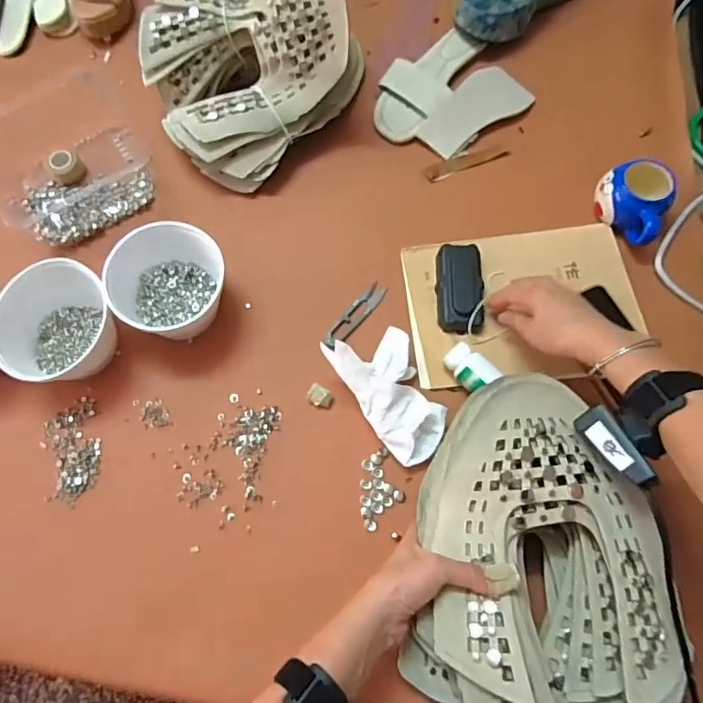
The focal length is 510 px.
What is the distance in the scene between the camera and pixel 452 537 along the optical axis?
17.87 inches

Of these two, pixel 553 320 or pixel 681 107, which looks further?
pixel 681 107

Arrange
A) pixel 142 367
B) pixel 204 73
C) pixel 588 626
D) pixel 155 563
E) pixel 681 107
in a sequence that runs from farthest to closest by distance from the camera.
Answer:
1. pixel 681 107
2. pixel 204 73
3. pixel 142 367
4. pixel 155 563
5. pixel 588 626

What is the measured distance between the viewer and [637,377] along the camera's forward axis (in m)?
0.423

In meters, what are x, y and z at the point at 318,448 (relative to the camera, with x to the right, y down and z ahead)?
(-0.039, 0.106, 0.553)

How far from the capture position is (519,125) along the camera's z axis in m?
0.731

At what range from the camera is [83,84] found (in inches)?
27.84

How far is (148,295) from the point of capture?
0.578 m

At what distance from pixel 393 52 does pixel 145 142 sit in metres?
0.398

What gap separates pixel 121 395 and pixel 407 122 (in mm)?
519

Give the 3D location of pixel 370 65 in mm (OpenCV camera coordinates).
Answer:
(23, -423, 759)

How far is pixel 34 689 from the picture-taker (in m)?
1.138

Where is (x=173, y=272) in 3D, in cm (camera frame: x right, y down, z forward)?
(-21.7, -9.5, 59.5)

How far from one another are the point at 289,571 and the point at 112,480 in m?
0.214

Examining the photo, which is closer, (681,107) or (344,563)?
(344,563)

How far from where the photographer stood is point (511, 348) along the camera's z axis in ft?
1.954

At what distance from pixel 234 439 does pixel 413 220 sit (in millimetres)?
402

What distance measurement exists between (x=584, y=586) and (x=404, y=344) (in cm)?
27.2

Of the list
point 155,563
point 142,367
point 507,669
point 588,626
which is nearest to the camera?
point 507,669

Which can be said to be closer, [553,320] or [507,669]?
[507,669]

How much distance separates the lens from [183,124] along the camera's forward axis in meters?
0.606

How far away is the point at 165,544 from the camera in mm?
504

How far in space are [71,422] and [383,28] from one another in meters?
0.725
